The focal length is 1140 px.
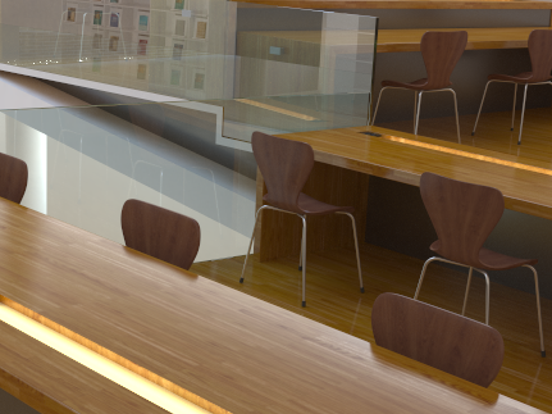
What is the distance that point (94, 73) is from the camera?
737 cm

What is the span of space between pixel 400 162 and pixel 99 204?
1319 mm

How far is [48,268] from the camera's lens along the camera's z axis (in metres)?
3.08

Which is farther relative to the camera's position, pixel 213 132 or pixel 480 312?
pixel 213 132

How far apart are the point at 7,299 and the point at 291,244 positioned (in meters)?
2.83

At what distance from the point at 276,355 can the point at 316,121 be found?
126 inches

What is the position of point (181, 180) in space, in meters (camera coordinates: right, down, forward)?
(-0.43, -0.12, 5.20)

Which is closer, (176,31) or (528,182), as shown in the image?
(528,182)

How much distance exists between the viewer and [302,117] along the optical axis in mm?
5563

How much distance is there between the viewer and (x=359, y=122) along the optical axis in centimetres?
580

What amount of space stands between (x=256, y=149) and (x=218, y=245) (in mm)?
683

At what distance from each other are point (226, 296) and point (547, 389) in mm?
1615

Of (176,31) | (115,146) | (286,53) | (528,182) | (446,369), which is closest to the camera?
(446,369)

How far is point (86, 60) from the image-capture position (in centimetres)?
740

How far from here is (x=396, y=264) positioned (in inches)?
217

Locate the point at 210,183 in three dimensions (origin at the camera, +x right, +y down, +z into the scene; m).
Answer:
(-0.30, -0.11, 5.31)

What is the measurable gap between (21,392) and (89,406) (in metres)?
0.20

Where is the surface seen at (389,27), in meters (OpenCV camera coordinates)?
(0.74, -1.16, 7.40)

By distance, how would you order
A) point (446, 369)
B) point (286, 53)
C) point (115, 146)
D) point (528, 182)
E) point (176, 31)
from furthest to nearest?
point (176, 31), point (286, 53), point (115, 146), point (528, 182), point (446, 369)

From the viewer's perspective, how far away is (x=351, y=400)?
2282mm

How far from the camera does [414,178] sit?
4632 millimetres

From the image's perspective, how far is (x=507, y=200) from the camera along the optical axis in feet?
14.1

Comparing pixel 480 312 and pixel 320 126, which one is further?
pixel 320 126
